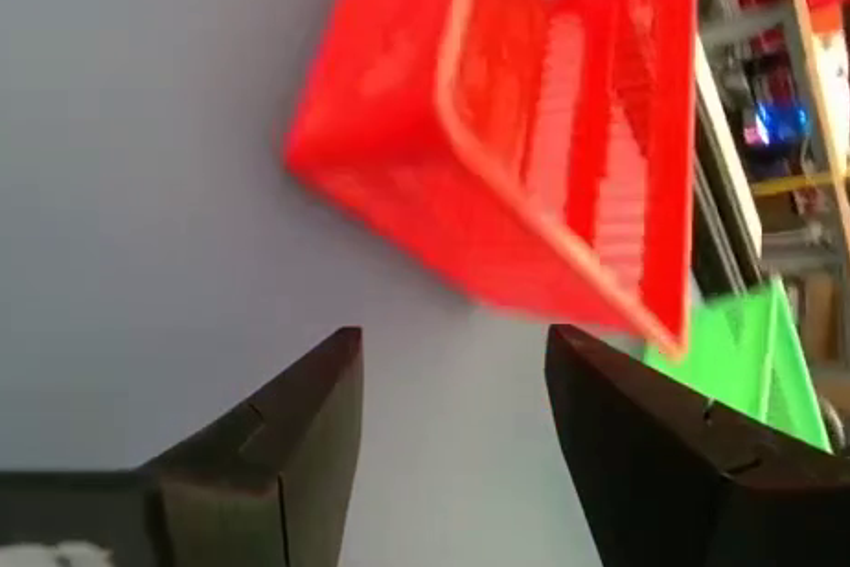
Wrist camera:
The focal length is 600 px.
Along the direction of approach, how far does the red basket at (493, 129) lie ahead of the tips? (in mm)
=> 109 mm
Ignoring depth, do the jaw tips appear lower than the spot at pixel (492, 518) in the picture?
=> no
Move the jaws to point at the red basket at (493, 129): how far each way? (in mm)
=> right: 23 mm, up: 21 mm
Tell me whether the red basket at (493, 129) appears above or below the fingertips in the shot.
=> above
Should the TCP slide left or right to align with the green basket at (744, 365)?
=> right
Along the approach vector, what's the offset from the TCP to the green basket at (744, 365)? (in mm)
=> 122 mm
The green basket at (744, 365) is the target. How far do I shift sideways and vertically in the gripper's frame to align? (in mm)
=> right: 138 mm, down: 80 mm
